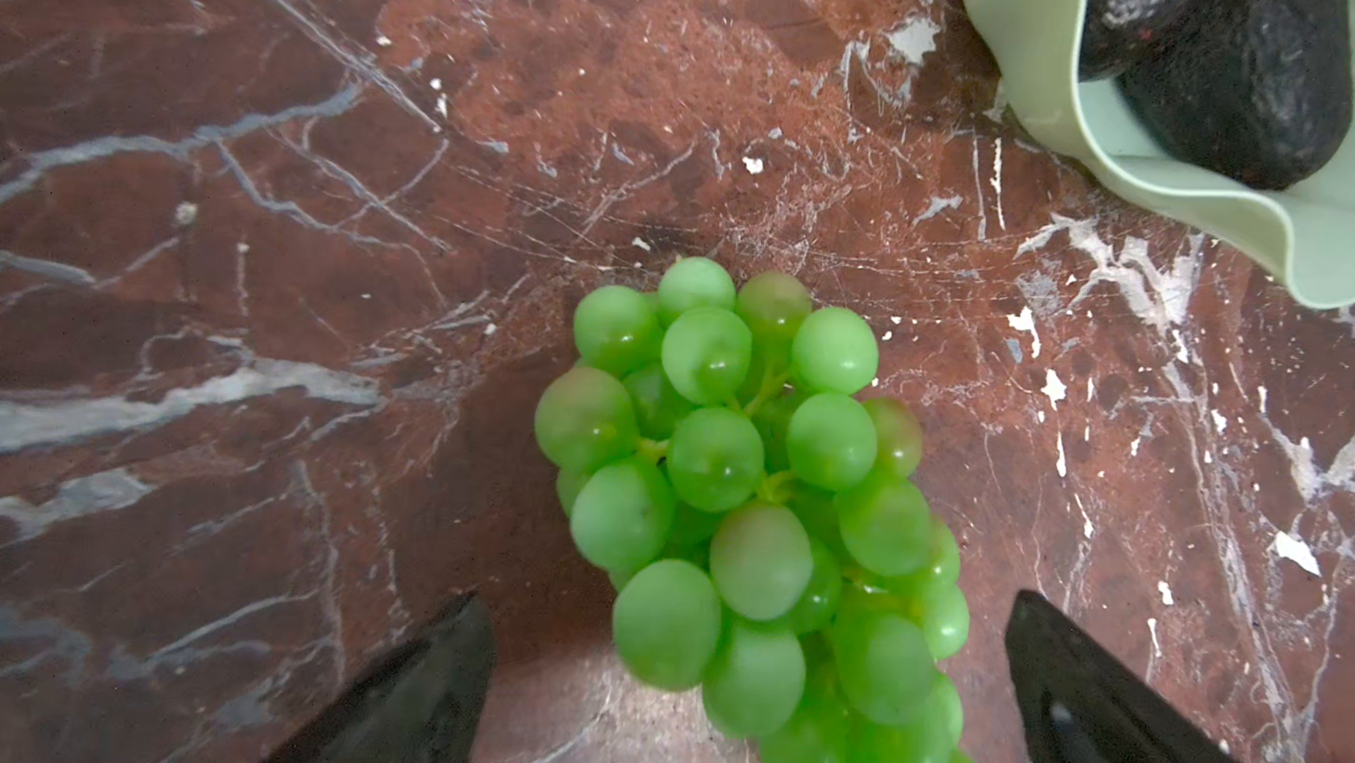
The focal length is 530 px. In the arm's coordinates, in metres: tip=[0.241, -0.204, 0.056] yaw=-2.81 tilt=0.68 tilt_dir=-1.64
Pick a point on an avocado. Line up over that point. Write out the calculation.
Avocado: pixel (1241, 93)
Going straight down, the gripper lands at: (742, 627)
Offset right in the image ≈ 0.175 m
Offset up in the image ≈ 0.131 m
Image right, in the arm's axes = (cos(yaw), sin(yaw)) = (cos(-2.81), sin(-2.81)) = (-0.946, -0.326)
Image up, in the arm's axes = (-sin(yaw), cos(yaw)) = (0.326, -0.946)
Move = offset right × image right + offset up × image up = 0.175 × (-0.946, -0.326) + 0.131 × (0.326, -0.946) = (-0.123, -0.181) m
New position = tip + move = (0.241, -0.204) + (-0.123, -0.181) = (0.118, -0.385) m
Distance to move = √((-0.123)² + (-0.181)²) = 0.219 m
Lined up to begin with (within 0.02 m)? 0.219 ≥ 0.02, so no
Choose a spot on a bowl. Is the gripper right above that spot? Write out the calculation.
Bowl: pixel (1339, 236)
Going straight down, the gripper lands at: (742, 627)
Offset right in the image ≈ 0.186 m
Offset up in the image ≈ 0.082 m
Image right, in the arm's axes = (cos(yaw), sin(yaw)) = (cos(-2.81), sin(-2.81)) = (-0.946, -0.326)
Image up, in the arm's axes = (-sin(yaw), cos(yaw)) = (0.326, -0.946)
Move = offset right × image right + offset up × image up = 0.186 × (-0.946, -0.326) + 0.082 × (0.326, -0.946) = (-0.149, -0.138) m
New position = tip + move = (0.241, -0.204) + (-0.149, -0.138) = (0.092, -0.342) m
Distance to move = √((-0.149)² + (-0.138)²) = 0.203 m
Lined up (within 0.02 m)? 0.203 ≥ 0.02, so no
